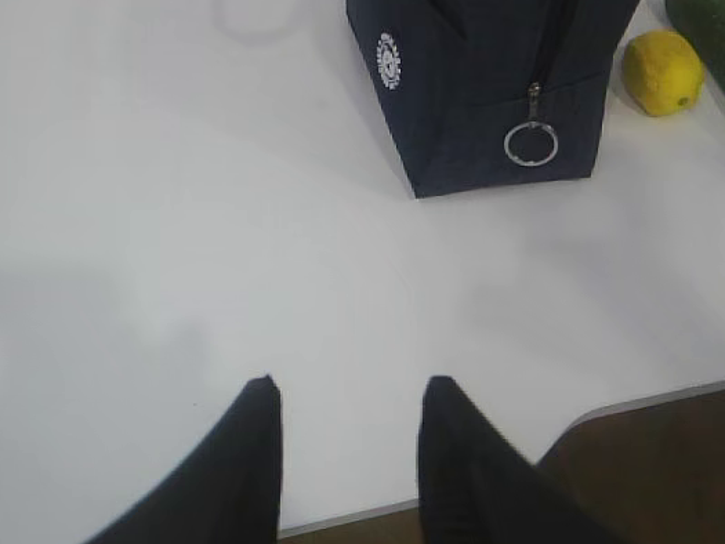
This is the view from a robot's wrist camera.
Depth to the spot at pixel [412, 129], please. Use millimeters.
It's roughly 422 mm from the lens.

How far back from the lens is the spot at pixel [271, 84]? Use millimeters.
Somewhere near 513 mm.

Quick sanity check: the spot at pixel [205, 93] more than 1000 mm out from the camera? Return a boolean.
false

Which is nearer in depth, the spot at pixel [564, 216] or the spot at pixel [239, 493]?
That would be the spot at pixel [239, 493].

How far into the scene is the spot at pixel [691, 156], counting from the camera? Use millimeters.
Maybe 468 mm.

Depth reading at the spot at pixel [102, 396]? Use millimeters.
374 mm from the camera.

